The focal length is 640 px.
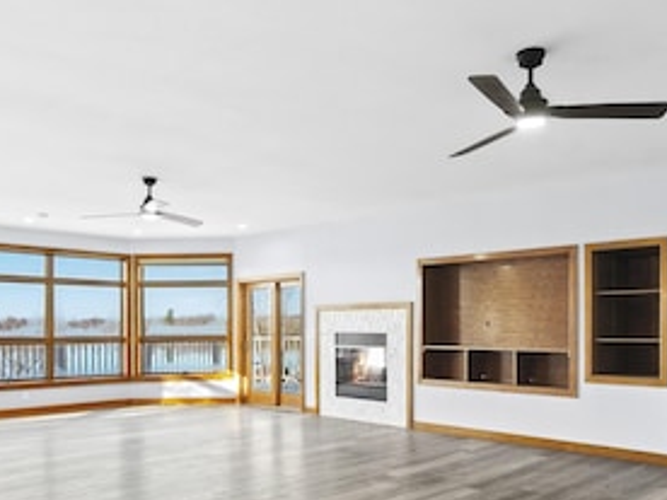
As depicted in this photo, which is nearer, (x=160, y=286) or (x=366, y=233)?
(x=366, y=233)

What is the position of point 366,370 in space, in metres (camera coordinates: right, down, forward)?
(0.42, 1.65, 8.47)

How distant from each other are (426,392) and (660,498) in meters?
3.38

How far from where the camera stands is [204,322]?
10583 millimetres

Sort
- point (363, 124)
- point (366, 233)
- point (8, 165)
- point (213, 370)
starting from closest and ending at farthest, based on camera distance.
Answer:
point (363, 124) → point (8, 165) → point (366, 233) → point (213, 370)

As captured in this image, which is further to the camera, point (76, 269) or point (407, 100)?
point (76, 269)

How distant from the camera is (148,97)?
4205mm

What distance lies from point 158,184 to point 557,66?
13.5ft

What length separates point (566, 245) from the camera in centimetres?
666

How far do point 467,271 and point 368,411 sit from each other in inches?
87.5

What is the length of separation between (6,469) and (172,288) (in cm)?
532

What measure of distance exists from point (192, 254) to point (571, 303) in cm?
615

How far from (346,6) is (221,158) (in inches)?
108

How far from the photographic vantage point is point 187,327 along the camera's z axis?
10549 millimetres

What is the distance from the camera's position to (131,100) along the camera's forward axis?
167 inches

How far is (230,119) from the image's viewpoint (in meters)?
4.65

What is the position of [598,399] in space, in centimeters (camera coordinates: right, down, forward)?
(259, 150, 624)

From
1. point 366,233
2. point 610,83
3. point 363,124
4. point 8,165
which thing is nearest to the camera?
point 610,83

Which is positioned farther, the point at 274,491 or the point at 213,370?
the point at 213,370

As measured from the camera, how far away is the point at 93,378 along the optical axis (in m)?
9.87

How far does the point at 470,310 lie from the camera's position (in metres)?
7.77

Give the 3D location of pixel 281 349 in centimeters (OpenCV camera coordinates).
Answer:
(-83, 159, 993)

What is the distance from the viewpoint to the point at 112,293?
1033 centimetres
